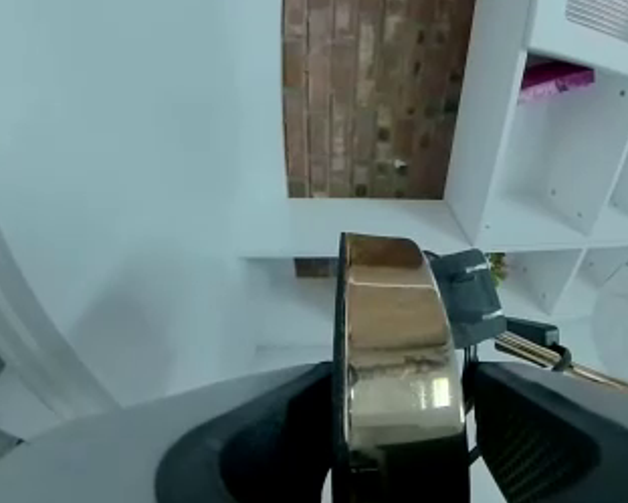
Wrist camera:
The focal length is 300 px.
Is it more than 940 millimetres from the camera to the spot at (200, 106)?
no
How far off is the spot at (182, 156) from whoever took this picture? No need to be exact. Say it as you would aloud.
four hundred forty-seven millimetres
Which lies at the greater depth: the spot at (152, 110) or the spot at (530, 148)?
the spot at (530, 148)
How far off is the spot at (277, 318) from whoever took this picture? No need to be exact. Say it as you would aloud.
eight hundred forty-five millimetres
Does the spot at (558, 41) sit beyond the 700 millimetres mark from the camera?
no
What's the z-distance of the spot at (146, 81) from the camera? No need to be exact. Say it as you would aloud.
three hundred thirty-five millimetres
Determine the distance from the spot at (530, 148) to the spot at (277, 318). No need to be exact. Say it as you would aloud.
eight hundred thirty-five millimetres
